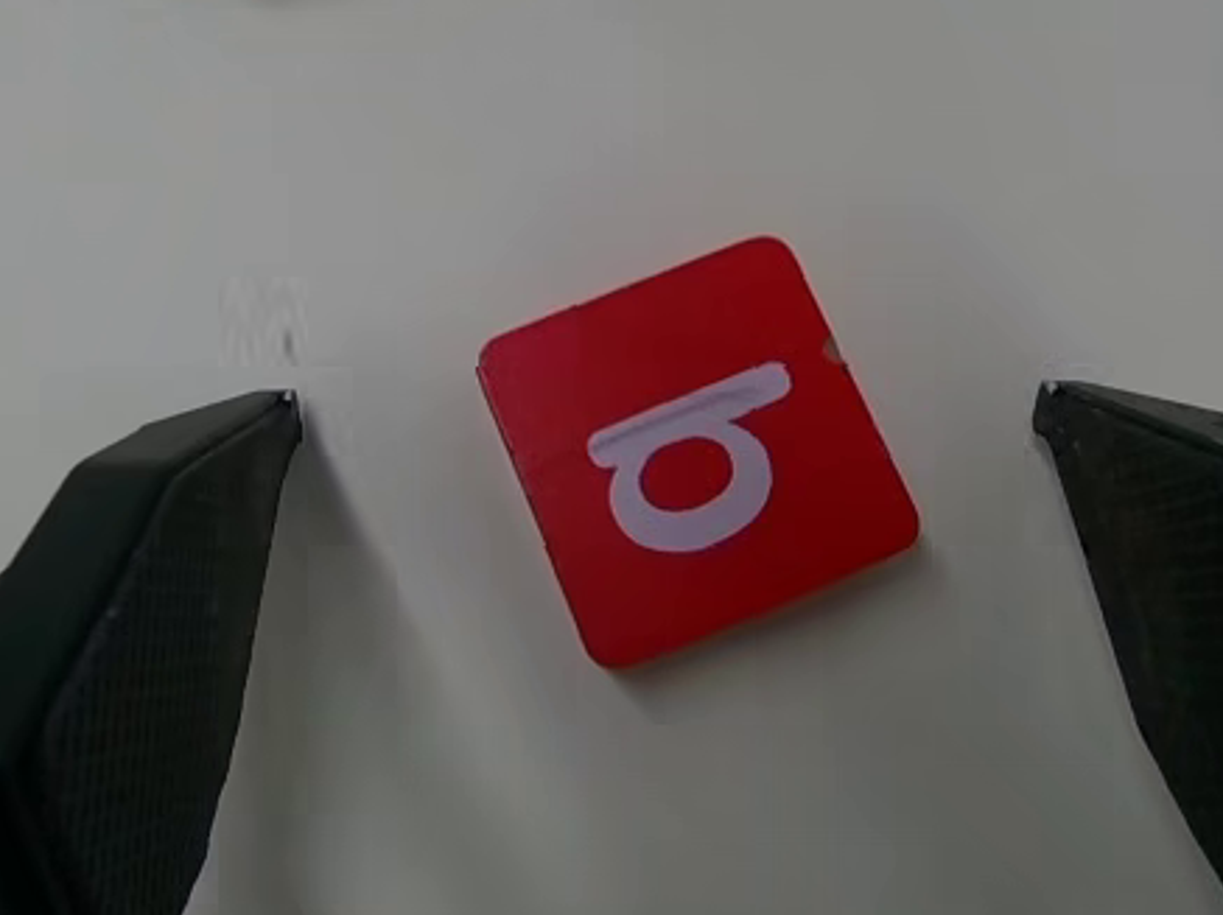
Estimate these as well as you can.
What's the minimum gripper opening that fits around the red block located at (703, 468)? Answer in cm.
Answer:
2.9 centimetres
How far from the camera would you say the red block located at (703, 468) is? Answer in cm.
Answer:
9.2 centimetres
